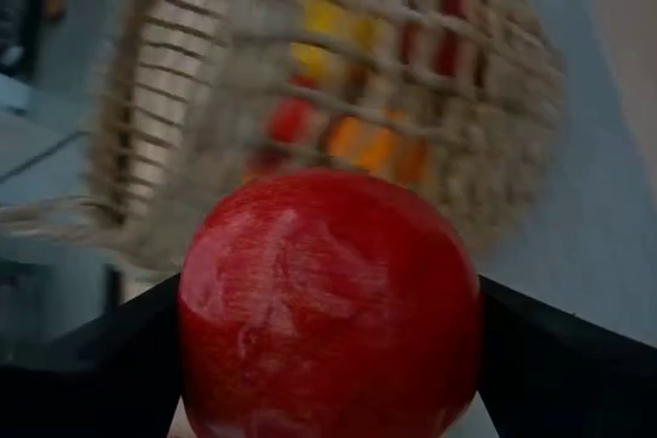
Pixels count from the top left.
Is the separation between the red apple seen at (330,296) and the tool tip below 2 cm?
no
